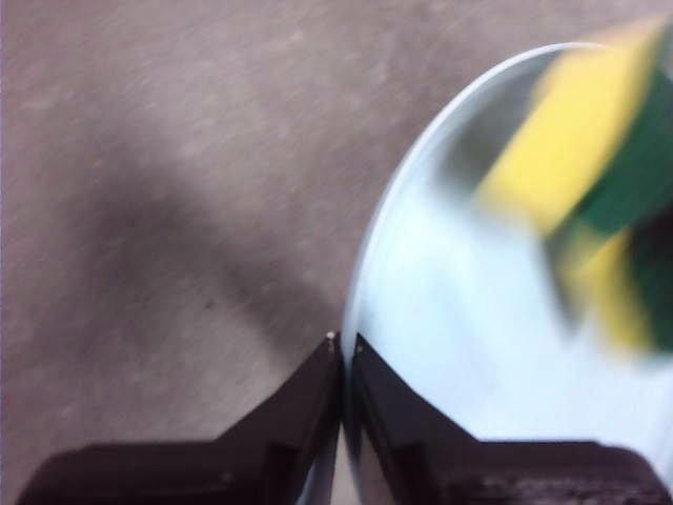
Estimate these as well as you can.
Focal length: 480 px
Question: How far is the point at column 584, row 80 located from the plate located at column 494, row 346? Give it in cm.
Answer: Roughly 9.6 cm.

Question: how much deeper in the frame is the point at column 76, row 329 than the plate located at column 494, row 346
Give it in cm.
Answer: Something like 9.3 cm.

Question: Camera-to-cloth located at column 590, row 158 range? Give it in cm.
Answer: Looks like 16.4 cm.

Question: From the camera's point of view, is the point at column 431, row 100 more than 50 cm away? Yes or no?
Answer: no

